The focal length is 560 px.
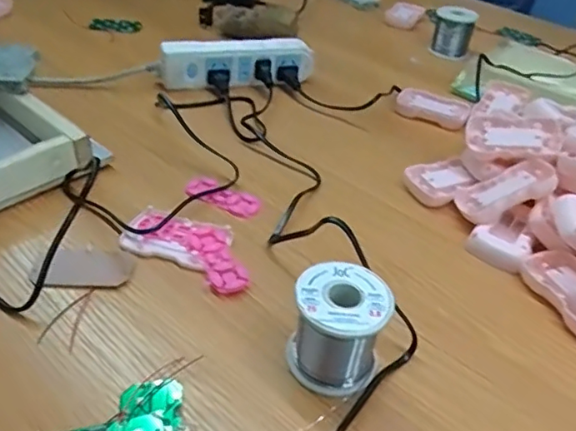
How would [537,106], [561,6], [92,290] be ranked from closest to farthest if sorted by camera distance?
[92,290], [537,106], [561,6]

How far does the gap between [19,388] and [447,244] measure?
1.169ft

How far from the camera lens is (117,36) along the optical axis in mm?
850

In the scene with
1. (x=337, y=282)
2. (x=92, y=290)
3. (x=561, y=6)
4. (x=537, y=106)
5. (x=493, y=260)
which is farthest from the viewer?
(x=561, y=6)

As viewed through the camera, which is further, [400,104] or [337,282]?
[400,104]

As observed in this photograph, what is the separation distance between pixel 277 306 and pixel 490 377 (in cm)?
16.7

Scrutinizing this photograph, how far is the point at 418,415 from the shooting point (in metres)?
0.37

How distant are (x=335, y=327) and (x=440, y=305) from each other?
0.14 meters

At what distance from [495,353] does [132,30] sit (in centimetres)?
73.2

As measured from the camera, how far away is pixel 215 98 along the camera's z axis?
2.267ft

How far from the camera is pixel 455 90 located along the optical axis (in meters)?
0.75

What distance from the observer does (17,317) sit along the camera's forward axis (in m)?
0.40

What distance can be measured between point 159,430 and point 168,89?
46.9cm

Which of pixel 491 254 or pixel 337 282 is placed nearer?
pixel 337 282

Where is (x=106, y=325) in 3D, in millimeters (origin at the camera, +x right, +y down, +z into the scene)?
(-129, 79, 400)

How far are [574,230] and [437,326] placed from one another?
0.14m

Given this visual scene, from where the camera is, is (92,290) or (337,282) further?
(92,290)

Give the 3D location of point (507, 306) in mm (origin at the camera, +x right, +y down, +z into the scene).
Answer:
(178, 74, 448)

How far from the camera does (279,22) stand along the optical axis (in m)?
0.84

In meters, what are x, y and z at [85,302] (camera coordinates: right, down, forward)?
(-0.150, 0.065, 0.416)

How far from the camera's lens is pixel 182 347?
1.271 ft

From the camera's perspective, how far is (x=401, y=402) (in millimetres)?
370

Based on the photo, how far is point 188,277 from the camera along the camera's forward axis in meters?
0.45
